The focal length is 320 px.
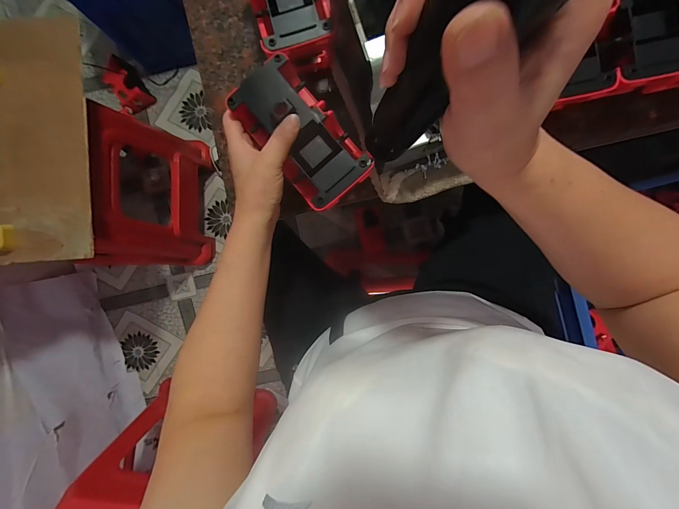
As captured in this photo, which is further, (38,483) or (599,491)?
(38,483)

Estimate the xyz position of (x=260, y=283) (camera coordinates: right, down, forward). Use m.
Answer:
(-0.084, 0.031, 0.336)

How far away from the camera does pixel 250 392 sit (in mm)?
322

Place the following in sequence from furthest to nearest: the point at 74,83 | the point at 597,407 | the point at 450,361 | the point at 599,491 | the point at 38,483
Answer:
the point at 38,483, the point at 74,83, the point at 450,361, the point at 597,407, the point at 599,491

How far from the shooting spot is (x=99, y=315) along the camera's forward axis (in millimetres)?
1097

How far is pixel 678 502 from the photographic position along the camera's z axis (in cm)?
12.1

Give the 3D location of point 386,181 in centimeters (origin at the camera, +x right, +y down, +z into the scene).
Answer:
(5.6, -8.9, 38.2)

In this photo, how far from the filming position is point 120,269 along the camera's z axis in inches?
44.01

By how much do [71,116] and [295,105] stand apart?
0.502m

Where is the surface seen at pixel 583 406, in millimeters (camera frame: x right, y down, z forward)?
(118, 74, 154)

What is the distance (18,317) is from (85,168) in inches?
23.70

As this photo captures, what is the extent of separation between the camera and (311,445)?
17.9 cm

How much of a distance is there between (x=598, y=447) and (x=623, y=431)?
0.051ft

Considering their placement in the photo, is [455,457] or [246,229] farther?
[246,229]

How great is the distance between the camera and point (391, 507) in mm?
143

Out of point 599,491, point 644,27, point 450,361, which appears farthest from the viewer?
point 644,27

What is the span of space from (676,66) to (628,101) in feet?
0.295

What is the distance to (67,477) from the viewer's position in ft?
2.942

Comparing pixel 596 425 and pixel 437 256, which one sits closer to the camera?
pixel 596 425

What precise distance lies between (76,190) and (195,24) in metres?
0.363

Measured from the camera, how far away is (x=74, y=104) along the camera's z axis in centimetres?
55.8

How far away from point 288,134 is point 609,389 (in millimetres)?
301

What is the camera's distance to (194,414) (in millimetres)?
282
